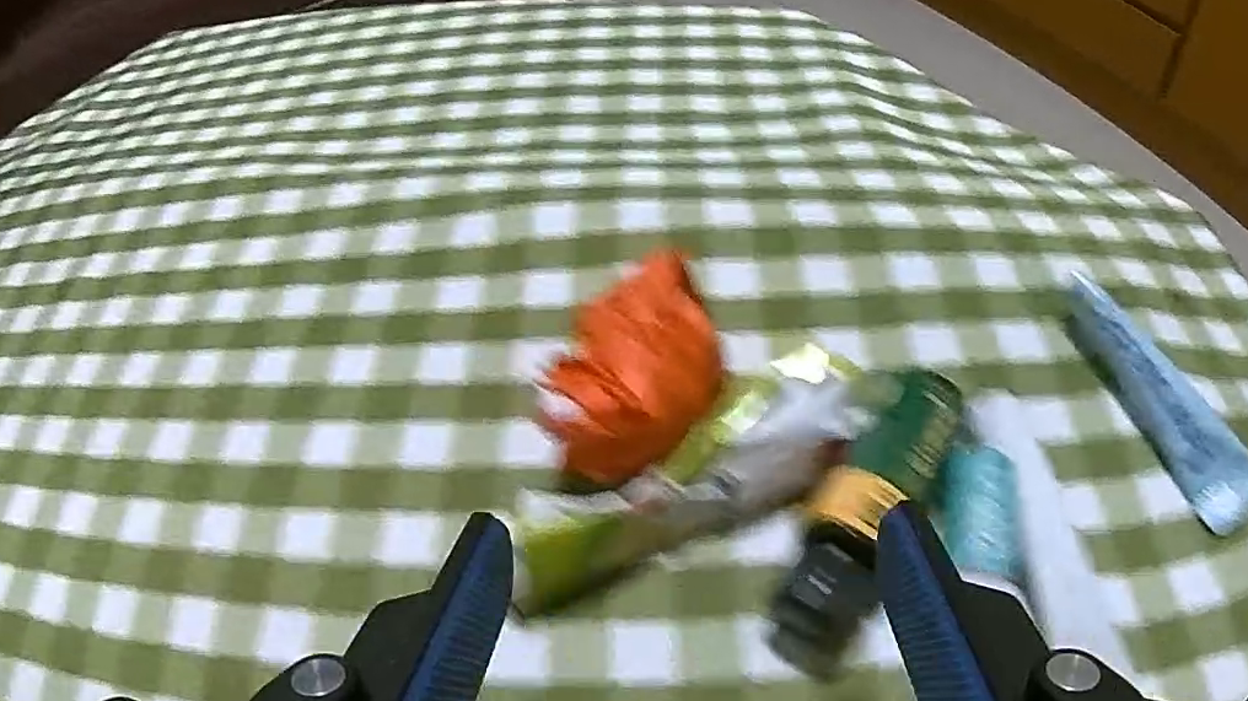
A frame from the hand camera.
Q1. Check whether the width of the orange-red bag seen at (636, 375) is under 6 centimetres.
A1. Yes.

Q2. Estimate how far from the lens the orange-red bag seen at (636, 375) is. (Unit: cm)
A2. Depth: 16.5 centimetres.

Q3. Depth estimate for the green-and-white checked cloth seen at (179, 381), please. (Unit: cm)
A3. Close to 20.3 centimetres.

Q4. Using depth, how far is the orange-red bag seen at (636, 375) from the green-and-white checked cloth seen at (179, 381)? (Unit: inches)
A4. About 6.2 inches, straight-line.

